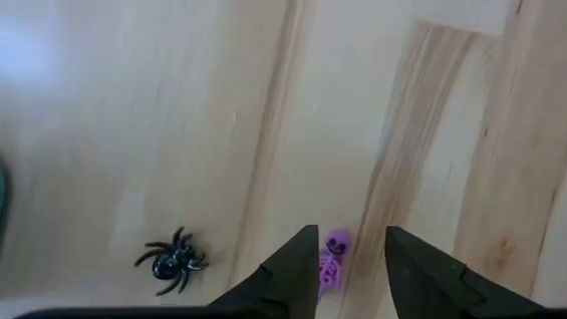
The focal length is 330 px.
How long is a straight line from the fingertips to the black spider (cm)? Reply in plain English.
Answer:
Measured from the fingertips, the black spider is 9.5 cm away.
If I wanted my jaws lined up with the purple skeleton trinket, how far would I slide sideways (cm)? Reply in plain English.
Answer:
For the fingers to line up with the purple skeleton trinket, the hand should shift 0.6 cm left.
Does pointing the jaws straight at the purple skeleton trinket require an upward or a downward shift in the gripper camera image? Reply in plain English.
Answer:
Judging by the wrist camera, the tool tip reaches alignment with the purple skeleton trinket by moving down.
